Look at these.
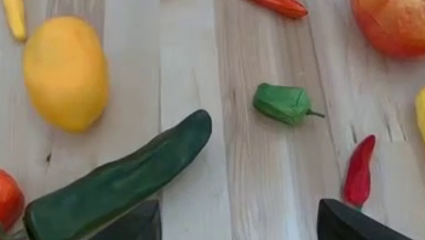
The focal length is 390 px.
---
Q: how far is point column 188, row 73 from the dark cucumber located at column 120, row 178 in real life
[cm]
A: Around 10.4 centimeters, point to point.
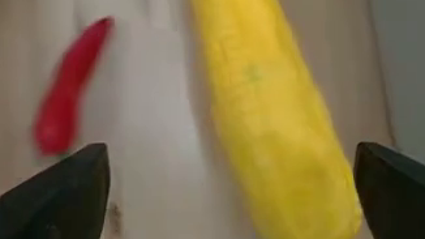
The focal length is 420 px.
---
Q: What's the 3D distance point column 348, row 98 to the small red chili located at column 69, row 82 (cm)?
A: Roughly 11.2 centimeters in a straight line.
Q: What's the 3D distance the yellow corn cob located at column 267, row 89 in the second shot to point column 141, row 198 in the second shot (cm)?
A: It's about 6.2 centimeters.
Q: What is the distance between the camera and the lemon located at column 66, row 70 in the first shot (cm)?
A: It's roughly 23.7 centimeters from the lens.
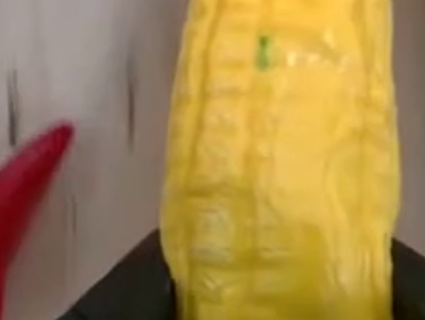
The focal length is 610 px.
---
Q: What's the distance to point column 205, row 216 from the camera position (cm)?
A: It's roughly 8.2 centimeters from the lens.
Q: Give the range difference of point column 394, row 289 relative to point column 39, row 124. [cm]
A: Estimated -5.5 centimeters.
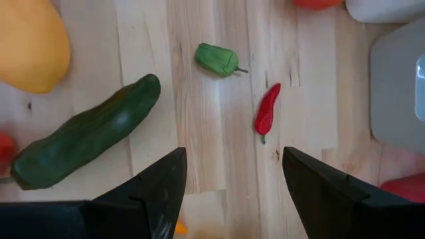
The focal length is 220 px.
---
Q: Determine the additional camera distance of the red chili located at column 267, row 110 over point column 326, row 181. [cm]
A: Estimated 14.2 centimeters.
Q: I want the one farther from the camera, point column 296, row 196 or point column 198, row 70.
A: Point column 198, row 70 sits farther back.
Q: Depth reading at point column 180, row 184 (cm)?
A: 9.2 centimeters, roughly.
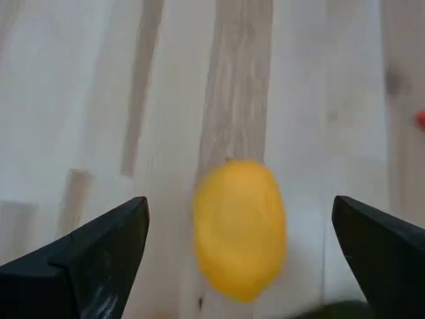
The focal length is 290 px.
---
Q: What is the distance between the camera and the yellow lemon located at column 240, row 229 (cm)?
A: Close to 14.1 centimeters.
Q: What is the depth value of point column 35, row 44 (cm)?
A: Somewhere near 22.8 centimeters.
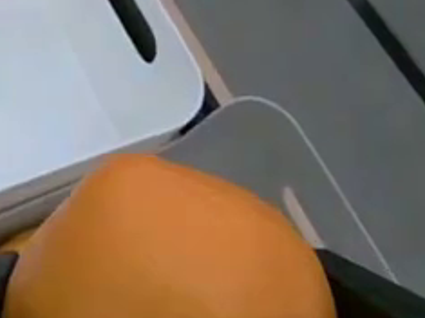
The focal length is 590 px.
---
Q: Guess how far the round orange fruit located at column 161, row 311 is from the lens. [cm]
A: That's 7.4 centimeters.
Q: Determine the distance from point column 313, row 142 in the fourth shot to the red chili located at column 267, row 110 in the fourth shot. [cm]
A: Looks like 6.9 centimeters.
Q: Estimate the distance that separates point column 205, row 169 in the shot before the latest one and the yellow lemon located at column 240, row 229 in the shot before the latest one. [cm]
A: Straight line: 6.8 centimeters.
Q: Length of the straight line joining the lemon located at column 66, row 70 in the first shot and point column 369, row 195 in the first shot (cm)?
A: They're about 21.0 centimeters apart.
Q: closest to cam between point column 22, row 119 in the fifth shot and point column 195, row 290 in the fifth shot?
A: That's point column 195, row 290 in the fifth shot.
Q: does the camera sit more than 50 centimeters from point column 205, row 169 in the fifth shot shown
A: no
